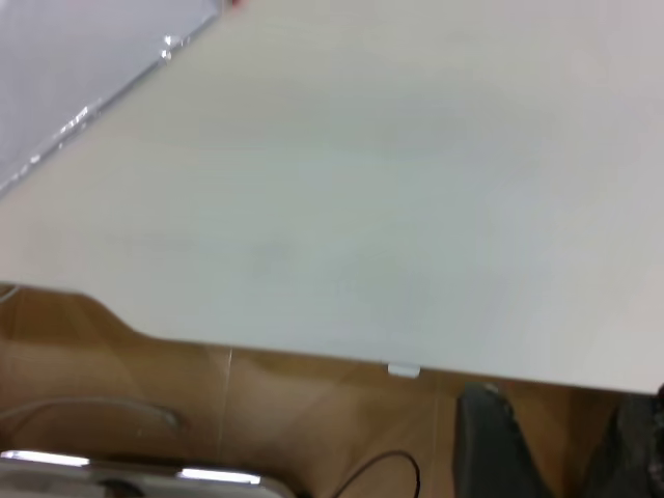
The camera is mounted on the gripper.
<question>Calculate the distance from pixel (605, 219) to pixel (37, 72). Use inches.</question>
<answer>16.6</answer>
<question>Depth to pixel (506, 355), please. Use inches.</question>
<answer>17.3</answer>
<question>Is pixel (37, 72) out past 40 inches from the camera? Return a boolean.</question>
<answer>false</answer>
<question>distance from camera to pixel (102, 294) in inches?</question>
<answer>17.3</answer>
